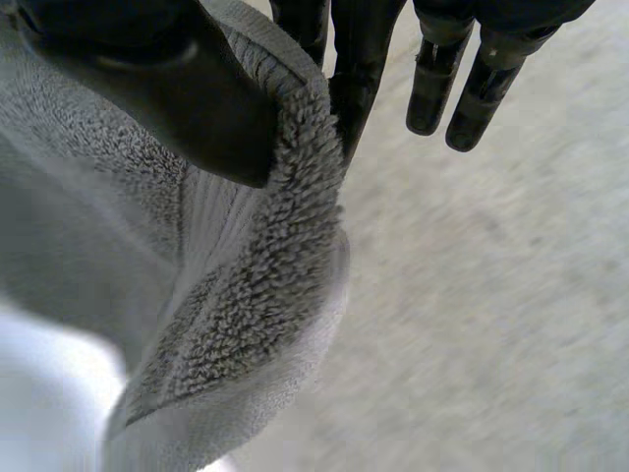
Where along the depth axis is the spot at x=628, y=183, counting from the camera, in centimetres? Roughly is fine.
Approximately 58 cm.
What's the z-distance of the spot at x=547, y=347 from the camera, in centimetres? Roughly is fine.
Maybe 56 cm.
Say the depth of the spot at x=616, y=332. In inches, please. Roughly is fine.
That's 22 in.
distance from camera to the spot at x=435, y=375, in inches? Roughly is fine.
Estimated at 23 in.
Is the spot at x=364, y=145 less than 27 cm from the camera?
No
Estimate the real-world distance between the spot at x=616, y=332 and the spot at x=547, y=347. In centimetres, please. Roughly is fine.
About 10 cm, straight-line.
